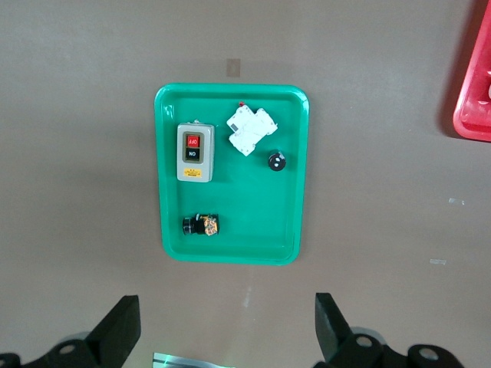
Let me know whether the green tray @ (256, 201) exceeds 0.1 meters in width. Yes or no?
yes
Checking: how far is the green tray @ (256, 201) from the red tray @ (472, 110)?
0.405 meters
